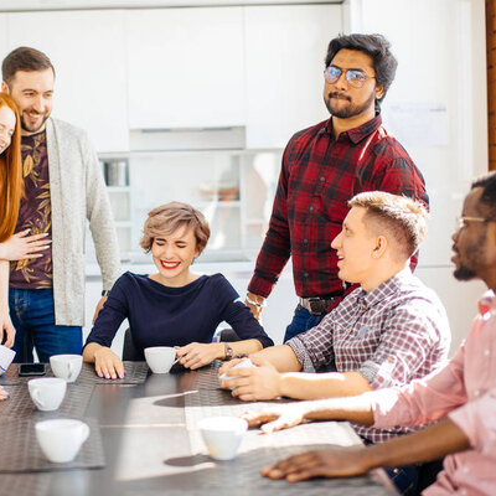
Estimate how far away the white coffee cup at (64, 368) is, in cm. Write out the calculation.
Edge pixels: (49, 363), (83, 363)
Real span ≈ 8.0 cm
Span in the image = 83 - 49 = 34 px
Focal length ≈ 750 px
Distance = focal length * real span / span in the image = 750 * 8.0 / 34 = 176.5 cm
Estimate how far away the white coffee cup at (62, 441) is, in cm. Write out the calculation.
Edge pixels: (35, 434), (89, 434)
Real span ≈ 8.7 cm
Span in the image = 89 - 35 = 54 px
Distance = focal length * real span / span in the image = 750 * 8.7 / 54 = 120.8 cm
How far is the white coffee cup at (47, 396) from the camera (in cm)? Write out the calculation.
Edge pixels: (27, 388), (67, 388)
Real span ≈ 8.0 cm
Span in the image = 67 - 27 = 40 px
Distance = focal length * real span / span in the image = 750 * 8.0 / 40 = 150.0 cm
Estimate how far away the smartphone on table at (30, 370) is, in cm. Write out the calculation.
Edge pixels: (18, 370), (46, 369)
Real span ≈ 6.9 cm
Span in the image = sqrt((46 - 18)^2 + (370 - 369)^2) = 28 px
Distance = focal length * real span / span in the image = 750 * 6.9 / 28 = 184.8 cm
